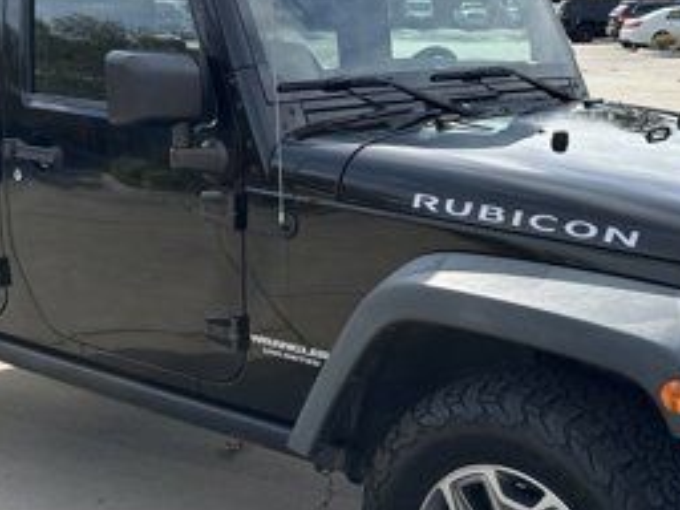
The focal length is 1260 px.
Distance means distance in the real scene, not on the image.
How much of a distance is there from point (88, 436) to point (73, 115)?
1.61m

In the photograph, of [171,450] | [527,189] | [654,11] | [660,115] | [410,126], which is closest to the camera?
[527,189]

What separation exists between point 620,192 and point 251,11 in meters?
1.10

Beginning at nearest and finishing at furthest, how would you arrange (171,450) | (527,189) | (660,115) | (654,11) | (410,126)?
1. (527,189)
2. (410,126)
3. (660,115)
4. (171,450)
5. (654,11)

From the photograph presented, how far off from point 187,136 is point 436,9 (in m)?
0.90

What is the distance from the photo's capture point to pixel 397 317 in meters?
2.76

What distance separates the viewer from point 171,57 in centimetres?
312

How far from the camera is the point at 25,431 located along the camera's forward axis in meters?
4.92

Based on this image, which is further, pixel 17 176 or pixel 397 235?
pixel 17 176

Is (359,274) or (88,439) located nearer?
(359,274)

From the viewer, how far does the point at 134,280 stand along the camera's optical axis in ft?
11.9

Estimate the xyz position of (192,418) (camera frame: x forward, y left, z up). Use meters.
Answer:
(3.54, 0.41, -0.46)

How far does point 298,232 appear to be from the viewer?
3174 mm

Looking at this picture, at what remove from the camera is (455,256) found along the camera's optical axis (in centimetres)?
284

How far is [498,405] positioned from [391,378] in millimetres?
458

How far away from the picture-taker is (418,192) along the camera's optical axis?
2.95 m

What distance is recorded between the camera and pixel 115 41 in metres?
3.58

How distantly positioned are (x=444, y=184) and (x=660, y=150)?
64 centimetres

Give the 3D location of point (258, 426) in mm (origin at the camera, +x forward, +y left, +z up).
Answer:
(3344, 215, -457)

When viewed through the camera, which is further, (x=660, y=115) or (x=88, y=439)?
(x=88, y=439)

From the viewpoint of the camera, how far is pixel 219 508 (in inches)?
164

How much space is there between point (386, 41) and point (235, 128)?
1.88ft

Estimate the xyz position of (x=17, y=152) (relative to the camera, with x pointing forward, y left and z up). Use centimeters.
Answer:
(387, 97, 30)
